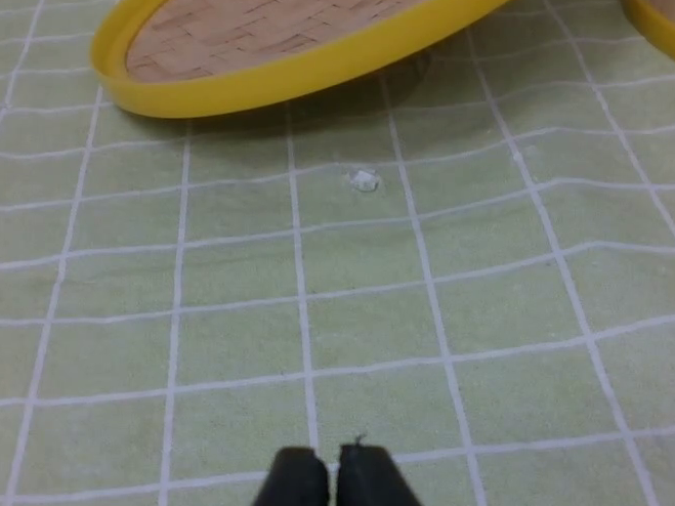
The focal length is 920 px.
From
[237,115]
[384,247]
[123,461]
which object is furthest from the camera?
[237,115]

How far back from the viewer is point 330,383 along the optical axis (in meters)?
0.31

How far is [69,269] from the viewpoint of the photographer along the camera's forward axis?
1.175 ft

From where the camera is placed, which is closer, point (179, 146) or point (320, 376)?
point (320, 376)

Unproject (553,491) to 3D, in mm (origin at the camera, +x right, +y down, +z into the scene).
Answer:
(63, 70, 270)

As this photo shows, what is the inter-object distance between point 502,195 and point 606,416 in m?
0.12

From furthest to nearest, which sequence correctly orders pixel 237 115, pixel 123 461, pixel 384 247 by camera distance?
pixel 237 115
pixel 384 247
pixel 123 461

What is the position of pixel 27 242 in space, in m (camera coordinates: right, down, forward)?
(-0.126, -0.004, 0.373)

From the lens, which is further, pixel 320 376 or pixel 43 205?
pixel 43 205

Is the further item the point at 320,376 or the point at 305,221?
the point at 305,221

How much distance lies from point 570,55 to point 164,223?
0.21m

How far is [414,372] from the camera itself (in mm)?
308

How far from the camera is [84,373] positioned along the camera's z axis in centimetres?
31.6

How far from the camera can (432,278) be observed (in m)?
0.34

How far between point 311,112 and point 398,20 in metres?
0.09

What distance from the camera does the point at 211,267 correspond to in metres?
0.35

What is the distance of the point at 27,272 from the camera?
0.36 m

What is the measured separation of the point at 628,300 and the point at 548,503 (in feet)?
0.29

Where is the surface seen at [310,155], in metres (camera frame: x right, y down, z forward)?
(-0.012, -0.043, 0.406)

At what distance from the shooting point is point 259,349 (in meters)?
0.32

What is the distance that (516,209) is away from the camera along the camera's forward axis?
36.8 cm

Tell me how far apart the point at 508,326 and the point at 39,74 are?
0.29 meters

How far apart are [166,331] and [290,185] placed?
93mm
